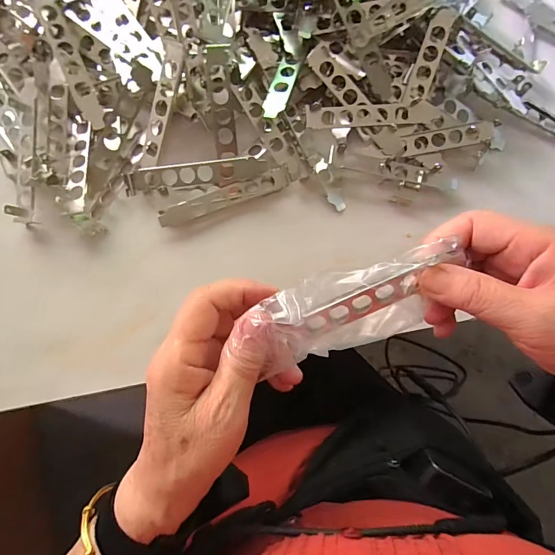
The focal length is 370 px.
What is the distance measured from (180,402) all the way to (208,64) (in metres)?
0.25

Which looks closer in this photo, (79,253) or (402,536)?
(402,536)

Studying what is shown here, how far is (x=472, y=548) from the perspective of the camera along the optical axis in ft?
0.65

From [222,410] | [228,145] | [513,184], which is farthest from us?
[513,184]

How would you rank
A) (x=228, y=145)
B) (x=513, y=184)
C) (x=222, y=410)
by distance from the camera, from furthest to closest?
(x=513, y=184), (x=228, y=145), (x=222, y=410)

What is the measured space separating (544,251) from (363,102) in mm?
197

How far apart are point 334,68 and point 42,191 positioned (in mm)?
272

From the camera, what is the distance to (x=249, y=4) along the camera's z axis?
0.32m

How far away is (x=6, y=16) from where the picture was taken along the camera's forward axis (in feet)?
1.06

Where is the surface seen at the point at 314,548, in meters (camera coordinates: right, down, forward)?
(0.020, 0.149, 0.202)

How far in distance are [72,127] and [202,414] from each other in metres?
0.28

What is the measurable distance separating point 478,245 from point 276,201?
17.3 cm

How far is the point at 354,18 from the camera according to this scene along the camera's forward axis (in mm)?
306

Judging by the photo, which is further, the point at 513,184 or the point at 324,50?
the point at 513,184

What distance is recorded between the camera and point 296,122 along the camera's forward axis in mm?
336

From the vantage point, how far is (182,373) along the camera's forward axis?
20.7 centimetres

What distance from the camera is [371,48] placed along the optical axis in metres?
0.31

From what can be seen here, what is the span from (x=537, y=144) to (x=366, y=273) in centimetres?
27.0

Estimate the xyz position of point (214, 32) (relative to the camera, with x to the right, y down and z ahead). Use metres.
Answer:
(-0.051, -0.196, 0.294)

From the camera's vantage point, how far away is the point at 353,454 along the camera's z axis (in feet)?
1.08

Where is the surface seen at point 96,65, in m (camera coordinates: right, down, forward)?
(-0.164, -0.191, 0.332)

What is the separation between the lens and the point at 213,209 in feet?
1.06
